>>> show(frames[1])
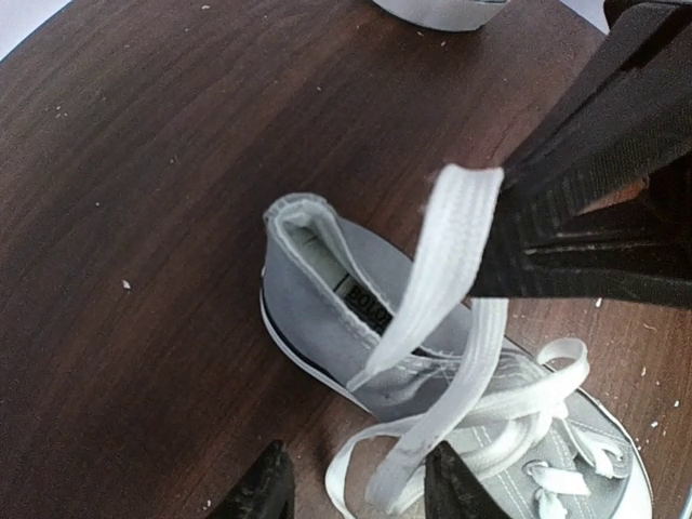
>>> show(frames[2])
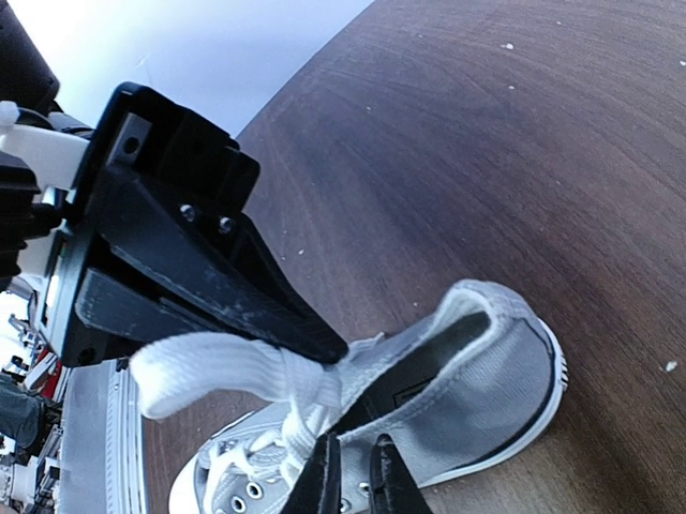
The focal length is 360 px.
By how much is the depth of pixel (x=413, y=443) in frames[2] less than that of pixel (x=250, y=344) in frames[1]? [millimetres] 54 millimetres.
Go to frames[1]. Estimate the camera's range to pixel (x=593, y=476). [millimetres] 115 millimetres.
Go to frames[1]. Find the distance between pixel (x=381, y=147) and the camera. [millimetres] 202 millimetres.
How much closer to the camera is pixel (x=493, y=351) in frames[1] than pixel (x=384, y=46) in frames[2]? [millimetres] 288 millimetres.
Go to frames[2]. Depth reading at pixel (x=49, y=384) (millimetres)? 704 millimetres.
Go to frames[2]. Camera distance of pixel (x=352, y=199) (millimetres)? 274 millimetres.
